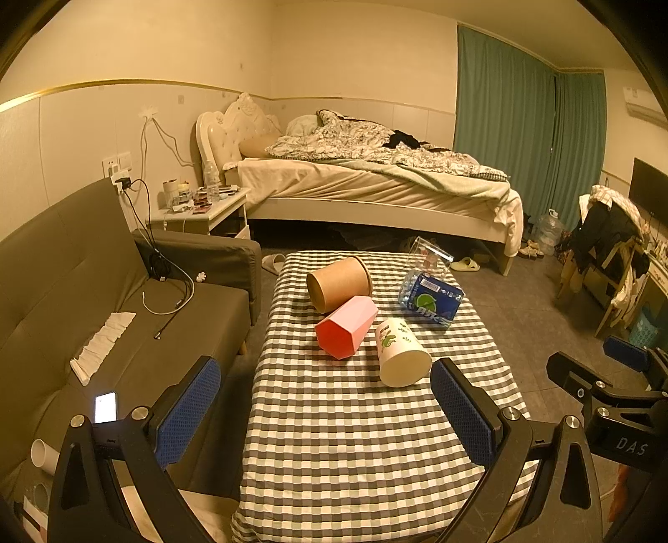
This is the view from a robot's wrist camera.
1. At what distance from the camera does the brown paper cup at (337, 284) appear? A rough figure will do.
41 centimetres
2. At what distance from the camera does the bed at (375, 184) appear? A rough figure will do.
137 centimetres
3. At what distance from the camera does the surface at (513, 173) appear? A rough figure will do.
238 centimetres
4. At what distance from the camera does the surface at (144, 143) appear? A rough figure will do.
85 centimetres
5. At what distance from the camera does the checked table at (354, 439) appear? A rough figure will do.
26 centimetres
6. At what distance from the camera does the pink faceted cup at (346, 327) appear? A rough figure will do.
34 centimetres
